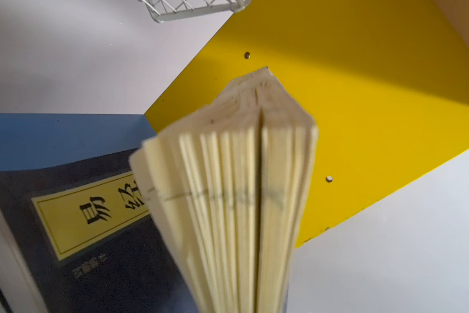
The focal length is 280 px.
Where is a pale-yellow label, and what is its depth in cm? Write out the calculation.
Pixel: (83, 213)
Endpoints: (81, 186), (104, 237)
Span in pixels = √((104 − 81)² + (237 − 186)²) = 56 px
Actual span ≈ 2.9 cm
Depth = focal length × actual span / span in pixels = 280 × 2.9 / 56 = 14.5 cm
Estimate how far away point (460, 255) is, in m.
0.480
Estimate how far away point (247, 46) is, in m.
0.250
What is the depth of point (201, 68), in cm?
26.8
